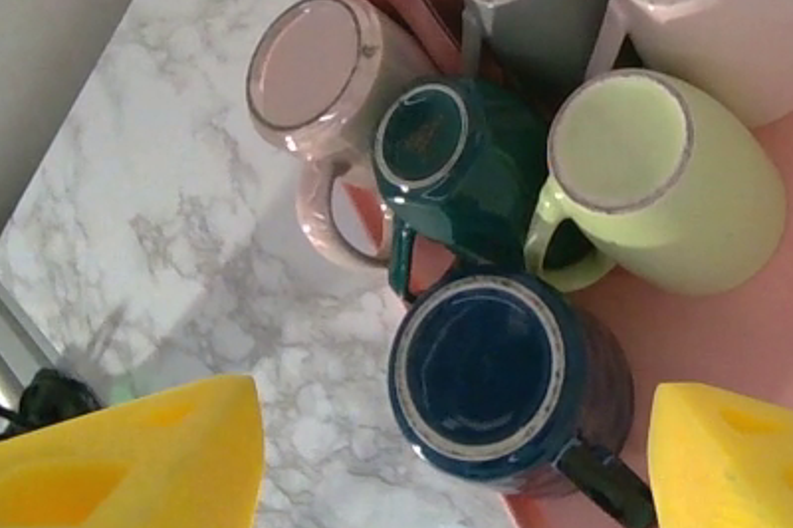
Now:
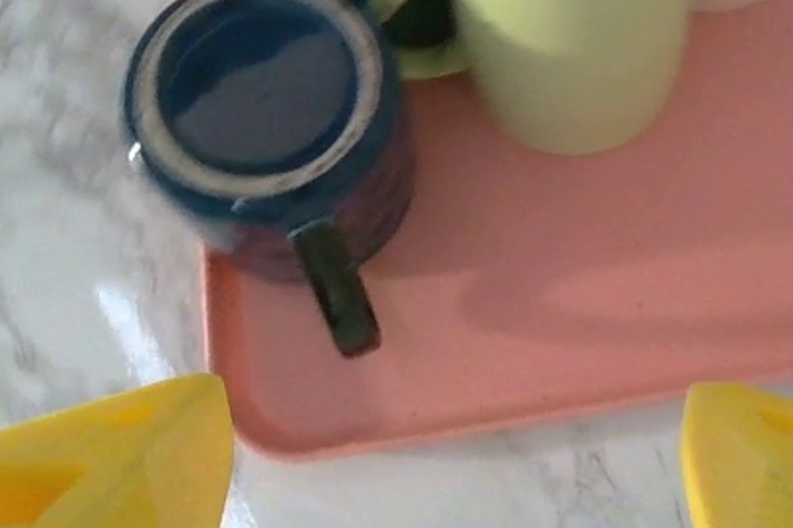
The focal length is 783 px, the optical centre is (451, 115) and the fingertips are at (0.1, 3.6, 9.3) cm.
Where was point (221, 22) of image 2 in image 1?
[432, 333]
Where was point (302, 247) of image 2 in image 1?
[566, 469]
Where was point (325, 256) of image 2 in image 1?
[587, 466]
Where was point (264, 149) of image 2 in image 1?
[505, 412]
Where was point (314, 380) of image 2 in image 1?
out of view
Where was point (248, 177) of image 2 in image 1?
[505, 437]
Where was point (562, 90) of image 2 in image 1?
[698, 253]
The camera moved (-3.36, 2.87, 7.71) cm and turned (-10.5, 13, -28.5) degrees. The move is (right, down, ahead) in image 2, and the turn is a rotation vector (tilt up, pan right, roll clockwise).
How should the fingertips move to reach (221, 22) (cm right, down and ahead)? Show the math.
Same point in image 1: (432, 333)
Lens distortion: small
Corrected for the turn = (432, 333) rotated by (10.5, -13, 28.5) degrees = (191, 116)
Shift in y = 116 - 22 = 94 px
Pixels from centre = 116 - 115 = 1 px
Depth = (focal length * move down - pixels from centre * move ahead) / shift = (783 * 2.87 - 1 * 7.71) / 94 = (2247.21 - 7.71) / 94 = 2239.5 / 94 = 23.8 cm
Right of the camera = (x - centre x) * depth / focal length = (221 - 451) * 23.8 / 783 = -7.0 cm
Down from the camera = (y - centre y) * depth / focal length = (22 - 115) * 23.8 / 783 = -2.8 cm
Offset = (right, down, depth) - fingertips = (-7.0, -2.8, 23.8) - (0.1, 3.6, 9.3) = (-7.1, -6.4, 14.5) cm
Between the fingers? no
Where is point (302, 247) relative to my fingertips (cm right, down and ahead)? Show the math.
Same point in image 1: (566, 469)
Lens distortion: small
Corrected for the turn = (566, 469) rotated by (10.5, -13, 28.5) degrees = (252, 285)
Shift in x = 252 - 302 = -50 px
Pixels from centre = 252 - 451 = -199 px
Depth = (focal length * move right - pixels from centre * move ahead) / shift = (783 * (-3.36) - (-199) * 7.71) / (-50) = (-2630.88 - (-1534.29)) / (-50) = -1096.59 / (-50) = 21.9 cm
Right of the camera = (x - centre x) * depth / focal length = (302 - 451) * 21.9 / 783 = -4.2 cm
Down from the camera = (y - centre y) * depth / focal length = (247 - 115) * 21.9 / 783 = 3.7 cm
Offset = (right, down, depth) - fingertips = (-4.2, 3.7, 21.9) - (0.1, 3.6, 9.3) = (-4.3, 0.1, 12.6) cm
Between the fingers? no
